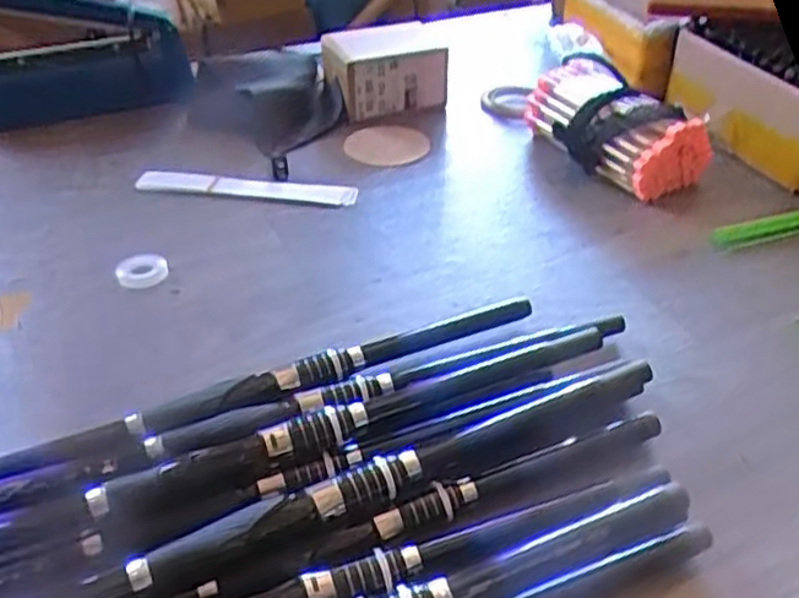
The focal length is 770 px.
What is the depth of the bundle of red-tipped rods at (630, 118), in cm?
94.6
